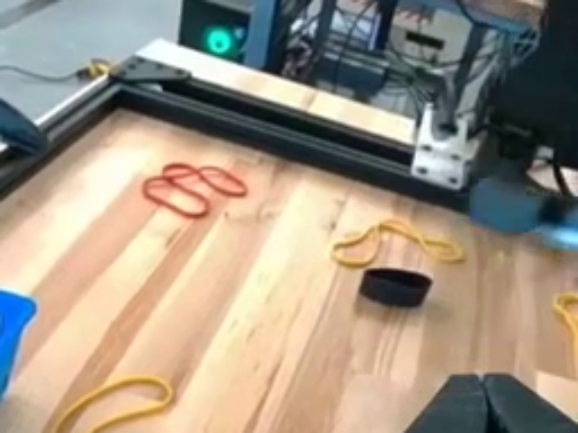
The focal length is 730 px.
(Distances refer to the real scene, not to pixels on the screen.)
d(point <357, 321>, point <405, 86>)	232 cm
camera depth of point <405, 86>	274 cm
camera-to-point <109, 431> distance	41 cm
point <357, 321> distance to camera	52 cm
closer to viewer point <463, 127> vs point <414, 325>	Point <414, 325>
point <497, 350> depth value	52 cm
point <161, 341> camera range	47 cm
